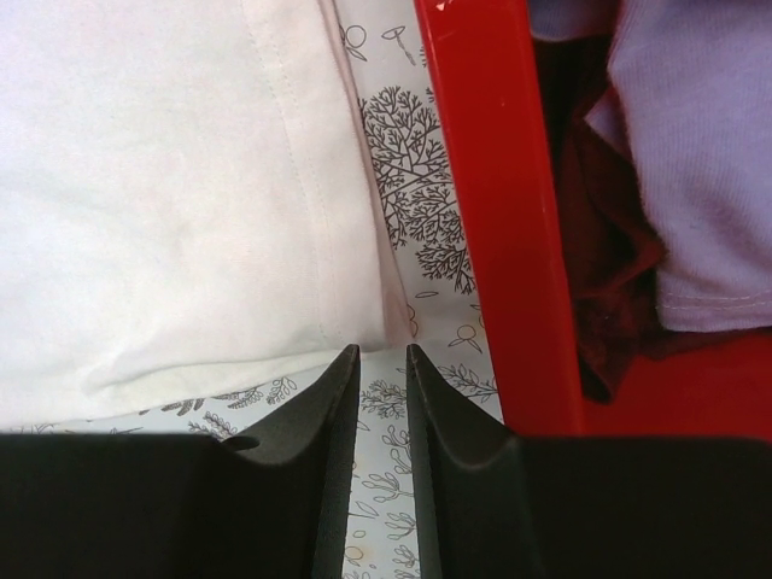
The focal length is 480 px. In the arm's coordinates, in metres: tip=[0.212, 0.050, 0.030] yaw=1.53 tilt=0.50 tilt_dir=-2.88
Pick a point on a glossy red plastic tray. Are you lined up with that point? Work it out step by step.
Glossy red plastic tray: at (712, 391)
Spot straight below the gripper: (392, 327)
Offset right in the picture ≈ 0.091 m
Offset up in the picture ≈ 0.004 m
Picture right, in the arm's axes = (cos(yaw), sin(yaw)) = (cos(1.53), sin(1.53)) = (0.041, 0.999)
Picture up, in the arm's axes = (-sin(yaw), cos(yaw)) = (-0.999, 0.041)
Move = offset right × picture right + offset up × picture up = 0.091 × (0.041, 0.999) + 0.004 × (-0.999, 0.041) = (0.000, 0.091) m
New position = tip + move = (0.212, 0.050) + (0.000, 0.091) = (0.212, 0.141) m
Length of the move = √(0.000² + 0.091²) = 0.091 m
Lined up (within 0.02 m)? 0.091 ≥ 0.02, so no
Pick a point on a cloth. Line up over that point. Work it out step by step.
Cloth: at (191, 247)
Spot straight below the gripper: (392, 327)
Offset right in the picture ≈ -0.073 m
Offset up in the picture ≈ 0.026 m
Picture right, in the arm's axes = (cos(yaw), sin(yaw)) = (cos(1.53), sin(1.53)) = (0.041, 0.999)
Picture up, in the arm's axes = (-sin(yaw), cos(yaw)) = (-0.999, 0.041)
Move = offset right × picture right + offset up × picture up = -0.073 × (0.041, 0.999) + 0.026 × (-0.999, 0.041) = (-0.029, -0.072) m
New position = tip + move = (0.212, 0.050) + (-0.029, -0.072) = (0.183, -0.022) m
Length of the move = √((-0.029)² + (-0.072)²) = 0.078 m
Lined up to begin with (within 0.02 m)? 0.078 ≥ 0.02, so no
